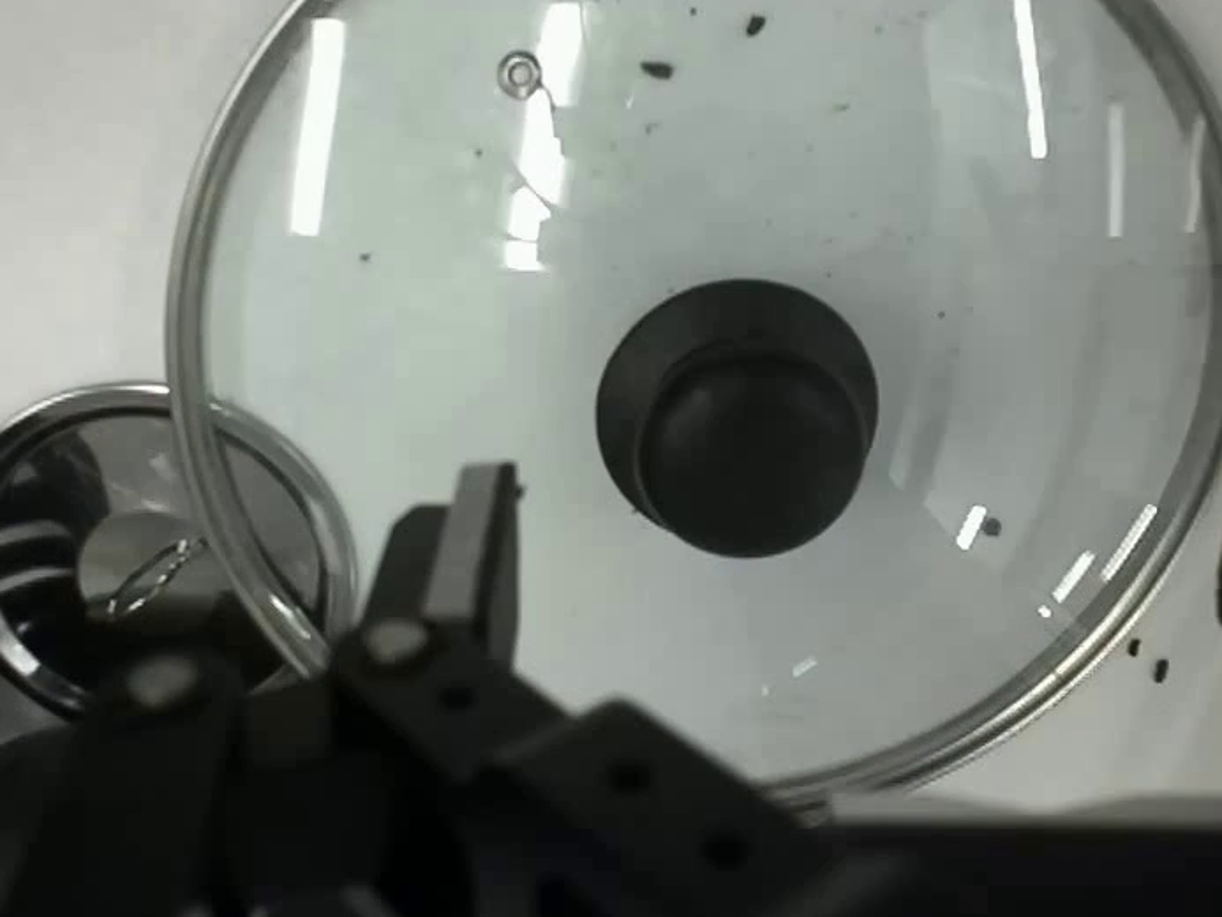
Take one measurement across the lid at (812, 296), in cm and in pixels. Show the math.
Actual size ≈ 24.7 cm
Opposite edges: (255, 54), (1211, 470)
Size in pixels = √((1211 − 255)² + (470 − 54)²) = 1043 px
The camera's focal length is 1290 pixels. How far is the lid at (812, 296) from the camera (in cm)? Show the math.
Distance = focal length × actual size ÷ size in pixels = 1290 × 24.7 ÷ 1043 = 30.5 cm
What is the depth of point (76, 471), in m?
0.32
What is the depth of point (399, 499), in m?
0.32
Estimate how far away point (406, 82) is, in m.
0.29
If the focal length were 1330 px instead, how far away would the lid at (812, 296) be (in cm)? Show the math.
Distance = focal length × actual size ÷ size in pixels = 1330 × 24.7 ÷ 1043 = 31.5 cm
